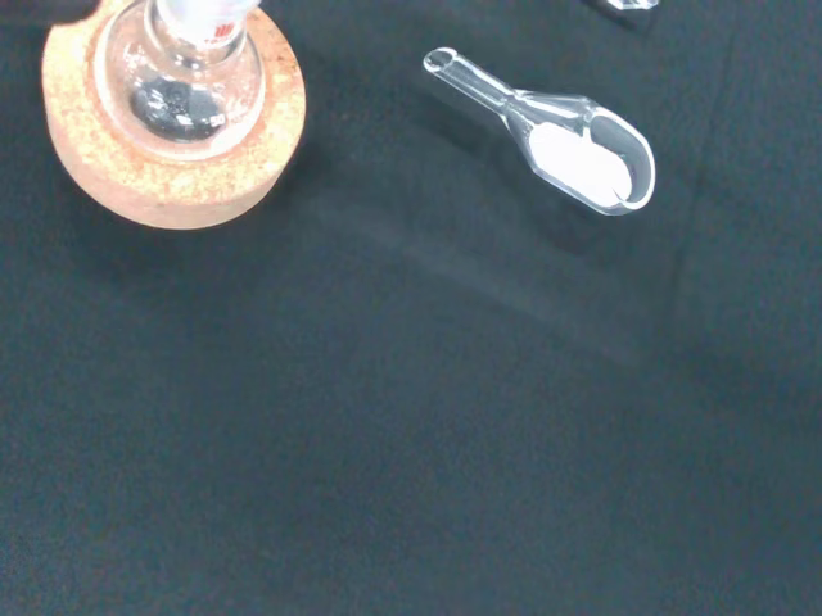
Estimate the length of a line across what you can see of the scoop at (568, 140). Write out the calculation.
Actual span ≈ 10.8 cm
Edge pixels: (427, 54), (653, 192)
Apparent span = √((653 − 427)² + (192 − 54)²) = 265 px
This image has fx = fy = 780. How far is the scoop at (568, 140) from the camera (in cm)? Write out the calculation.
Depth = focal length × actual span ÷ apparent span = 780 × 10.8 ÷ 265 = 31.8 cm
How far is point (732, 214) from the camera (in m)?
0.363
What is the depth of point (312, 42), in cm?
29.9
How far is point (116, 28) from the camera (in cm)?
23.6
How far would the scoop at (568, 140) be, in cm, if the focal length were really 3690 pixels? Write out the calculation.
Depth = focal length × actual span ÷ apparent span = 3690 × 10.8 ÷ 265 = 150.4 cm
